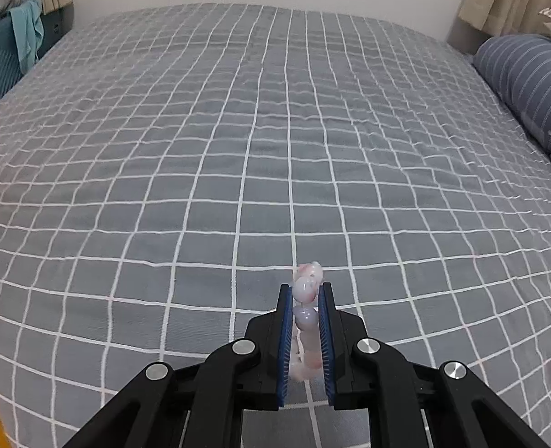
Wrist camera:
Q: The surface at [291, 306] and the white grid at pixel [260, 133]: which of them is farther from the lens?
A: The white grid at pixel [260, 133], I'd say.
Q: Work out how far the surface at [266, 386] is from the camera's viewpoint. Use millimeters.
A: That's 66 mm.
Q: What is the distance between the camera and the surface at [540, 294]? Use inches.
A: The camera is 8.4 in from the surface at [540, 294].
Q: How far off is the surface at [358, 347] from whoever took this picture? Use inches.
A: The surface at [358, 347] sits about 2.8 in away.
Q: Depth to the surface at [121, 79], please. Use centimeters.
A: Roughly 45.5 cm from the viewpoint.
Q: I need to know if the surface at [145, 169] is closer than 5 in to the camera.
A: No
